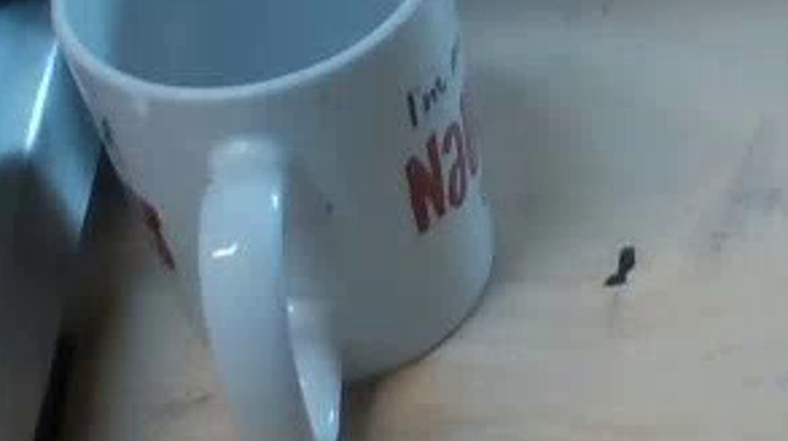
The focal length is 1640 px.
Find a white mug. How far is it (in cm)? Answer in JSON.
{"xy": [289, 100], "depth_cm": 31.5}
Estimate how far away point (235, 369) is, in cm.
31.7
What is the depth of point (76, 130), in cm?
39.8
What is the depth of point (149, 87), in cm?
31.7
